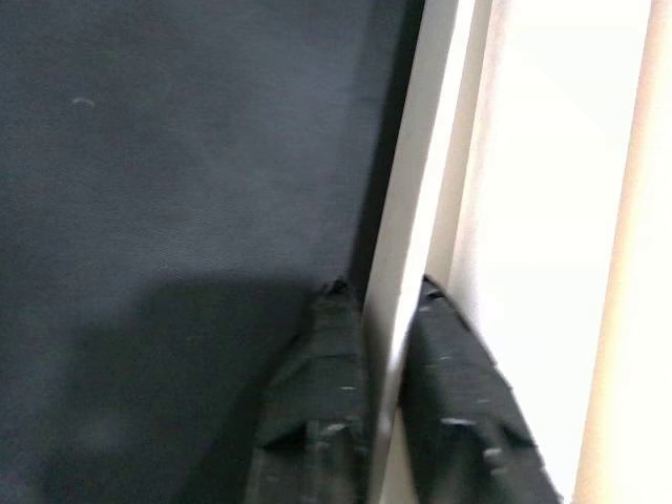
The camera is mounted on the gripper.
[request] please estimate depth for the surface at (x=106, y=41)
Report lengths in inches.
[reply] 4.2 in
[request] distance from the surface at (x=223, y=118) to the surface at (x=273, y=307)? Report lengths in inches.
[reply] 2.0 in
[request] What distance is the surface at (x=223, y=118) from the camera at? Report lengths in inches.
[reply] 4.3 in
[request] How far apart are the surface at (x=106, y=41) and the surface at (x=226, y=217) in real space, point to point? Report lengths in inches.
[reply] 2.1 in
[request] what depth is the surface at (x=273, y=307) at
Report lengths in inches.
[reply] 4.1 in
[request] Find the real distance, not the image one, between the surface at (x=53, y=25) and the surface at (x=281, y=156). Report lengths in inches.
[reply] 2.5 in
[request] Tell me how far into the scene the surface at (x=177, y=380) sits, measured from the camera. Report lengths in inches.
[reply] 3.8 in
